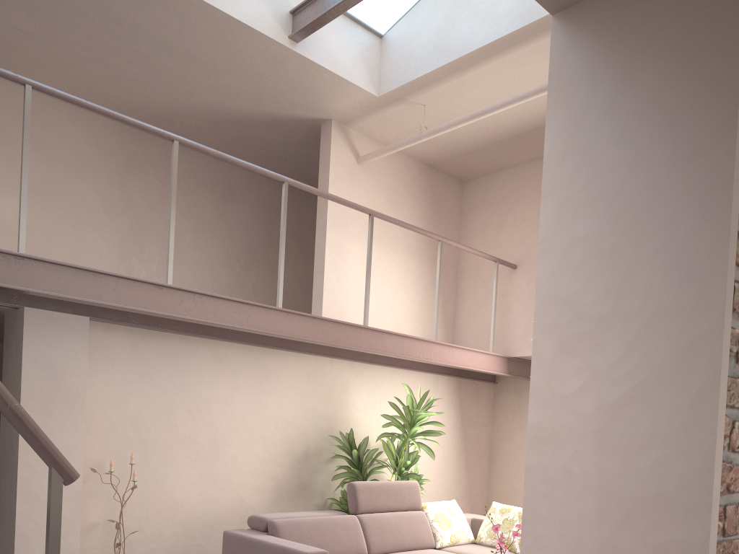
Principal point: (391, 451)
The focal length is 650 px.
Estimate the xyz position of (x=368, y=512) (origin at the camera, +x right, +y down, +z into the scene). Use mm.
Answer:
(-188, 493, 5298)

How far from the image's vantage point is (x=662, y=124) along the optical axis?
120 cm

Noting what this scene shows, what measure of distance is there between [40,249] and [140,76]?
1786 millimetres

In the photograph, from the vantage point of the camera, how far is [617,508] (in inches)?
49.3

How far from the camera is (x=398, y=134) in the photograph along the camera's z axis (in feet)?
20.8

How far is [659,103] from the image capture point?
121cm

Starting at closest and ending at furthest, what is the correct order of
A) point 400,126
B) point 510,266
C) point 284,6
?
1. point 284,6
2. point 400,126
3. point 510,266

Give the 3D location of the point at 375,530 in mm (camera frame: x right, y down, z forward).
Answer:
(-127, 626, 5195)

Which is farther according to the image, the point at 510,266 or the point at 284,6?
the point at 510,266

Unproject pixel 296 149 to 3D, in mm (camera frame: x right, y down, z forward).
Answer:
(-987, -3149, 6817)

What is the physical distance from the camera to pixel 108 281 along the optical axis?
3993 millimetres

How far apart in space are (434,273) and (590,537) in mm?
6287

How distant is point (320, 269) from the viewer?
244 inches

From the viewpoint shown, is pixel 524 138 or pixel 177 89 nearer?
pixel 177 89

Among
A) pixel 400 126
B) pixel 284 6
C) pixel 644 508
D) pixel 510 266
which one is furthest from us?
pixel 510 266

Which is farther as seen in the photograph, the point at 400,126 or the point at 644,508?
the point at 400,126

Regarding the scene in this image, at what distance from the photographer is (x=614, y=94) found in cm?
127

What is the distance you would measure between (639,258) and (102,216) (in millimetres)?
6400

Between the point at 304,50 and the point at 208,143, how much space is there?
2065 mm

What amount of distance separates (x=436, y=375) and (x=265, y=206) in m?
2.86

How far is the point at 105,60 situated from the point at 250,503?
381cm

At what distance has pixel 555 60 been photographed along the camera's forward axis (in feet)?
4.50

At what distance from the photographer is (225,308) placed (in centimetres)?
456
